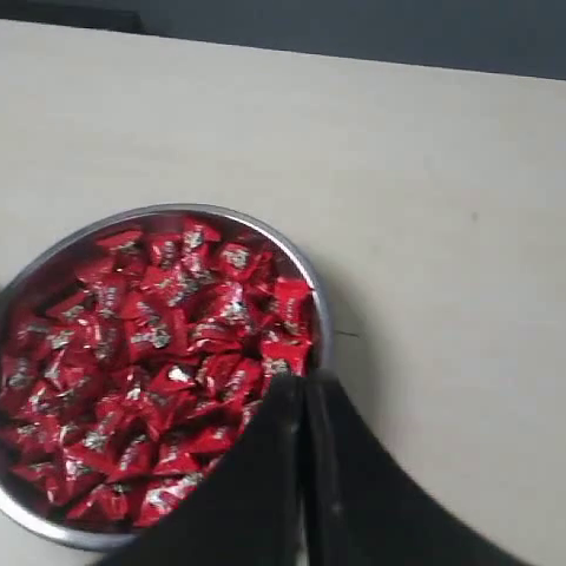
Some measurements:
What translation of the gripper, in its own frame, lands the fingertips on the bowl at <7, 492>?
Go 6.3 in left, 6.2 in down and 6.0 in forward.
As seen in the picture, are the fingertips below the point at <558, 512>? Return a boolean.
False.
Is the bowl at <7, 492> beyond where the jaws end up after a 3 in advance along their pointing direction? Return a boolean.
True
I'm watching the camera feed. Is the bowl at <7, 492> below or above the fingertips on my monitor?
The bowl at <7, 492> appears below the fingertips in the image.
